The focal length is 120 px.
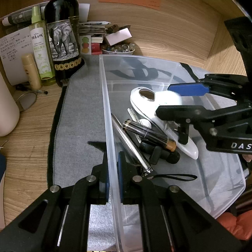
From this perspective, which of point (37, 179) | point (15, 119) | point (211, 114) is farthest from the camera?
point (15, 119)

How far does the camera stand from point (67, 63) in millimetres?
198

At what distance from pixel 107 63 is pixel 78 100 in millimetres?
88

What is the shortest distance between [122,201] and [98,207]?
0.082 metres

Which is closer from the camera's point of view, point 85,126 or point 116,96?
point 85,126

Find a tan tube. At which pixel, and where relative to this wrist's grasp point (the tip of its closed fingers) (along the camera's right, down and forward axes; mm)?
(31,72), offset (-207, -164, 63)

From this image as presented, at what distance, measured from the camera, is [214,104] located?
286 mm

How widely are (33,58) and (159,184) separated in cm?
34.8

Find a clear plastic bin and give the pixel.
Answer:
(153, 64)

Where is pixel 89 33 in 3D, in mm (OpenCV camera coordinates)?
(-84, -228, 217)

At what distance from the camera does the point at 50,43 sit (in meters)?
0.153

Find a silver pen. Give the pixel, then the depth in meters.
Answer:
[130, 145], 0.156 meters

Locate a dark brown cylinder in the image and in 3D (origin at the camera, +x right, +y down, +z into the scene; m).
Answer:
(149, 134), at (0.032, 0.011, 0.156)

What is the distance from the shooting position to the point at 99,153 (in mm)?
159

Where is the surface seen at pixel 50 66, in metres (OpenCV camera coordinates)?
(-0.174, -0.142, 0.212)

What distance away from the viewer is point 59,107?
0.205 m

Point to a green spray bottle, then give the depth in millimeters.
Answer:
[41,52], 175 millimeters

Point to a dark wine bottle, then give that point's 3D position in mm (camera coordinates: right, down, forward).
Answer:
[64,44], at (-111, -154, 164)

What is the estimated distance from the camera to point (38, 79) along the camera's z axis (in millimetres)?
219

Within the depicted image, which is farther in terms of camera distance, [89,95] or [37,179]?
[89,95]

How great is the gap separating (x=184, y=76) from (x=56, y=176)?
27.6cm

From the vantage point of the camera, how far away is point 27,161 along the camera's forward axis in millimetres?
137

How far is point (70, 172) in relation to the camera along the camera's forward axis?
0.455 ft
